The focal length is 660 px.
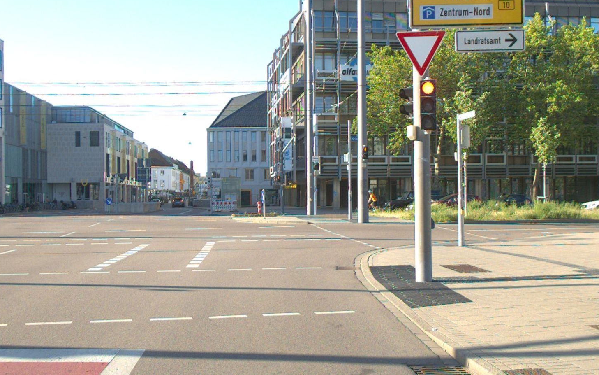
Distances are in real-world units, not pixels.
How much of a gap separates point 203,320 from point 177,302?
133 cm

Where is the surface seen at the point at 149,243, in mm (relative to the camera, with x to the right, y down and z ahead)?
(-4448, 1577, 19575)

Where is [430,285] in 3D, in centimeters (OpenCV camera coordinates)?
(211, 151, 1072)

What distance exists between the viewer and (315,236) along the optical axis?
22.4 meters

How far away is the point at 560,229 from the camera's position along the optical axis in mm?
25331

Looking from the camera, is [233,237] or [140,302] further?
[233,237]

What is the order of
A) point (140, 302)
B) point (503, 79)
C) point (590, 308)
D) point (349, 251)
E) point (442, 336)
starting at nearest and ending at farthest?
point (442, 336) < point (590, 308) < point (140, 302) < point (349, 251) < point (503, 79)

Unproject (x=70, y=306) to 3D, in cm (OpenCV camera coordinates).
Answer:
(-302, 149, 869)

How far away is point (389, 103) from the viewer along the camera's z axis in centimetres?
6060

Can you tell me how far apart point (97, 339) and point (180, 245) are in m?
12.1

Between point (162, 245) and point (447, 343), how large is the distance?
13.4 m

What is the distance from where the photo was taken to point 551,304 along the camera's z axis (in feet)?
28.3

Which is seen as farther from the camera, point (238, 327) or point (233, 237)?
point (233, 237)

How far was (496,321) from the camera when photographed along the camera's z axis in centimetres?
781

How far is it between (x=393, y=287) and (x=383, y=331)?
11.8 feet

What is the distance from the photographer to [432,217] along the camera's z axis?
30.3 meters

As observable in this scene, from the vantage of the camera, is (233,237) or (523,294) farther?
(233,237)

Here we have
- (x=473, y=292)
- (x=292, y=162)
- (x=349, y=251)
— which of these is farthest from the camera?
(x=292, y=162)

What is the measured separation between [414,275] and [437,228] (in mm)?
14833

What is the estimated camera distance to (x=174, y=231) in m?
25.0

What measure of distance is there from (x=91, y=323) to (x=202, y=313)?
1393 mm

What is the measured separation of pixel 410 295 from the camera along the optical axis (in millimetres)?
9894

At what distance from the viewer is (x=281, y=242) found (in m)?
19.7
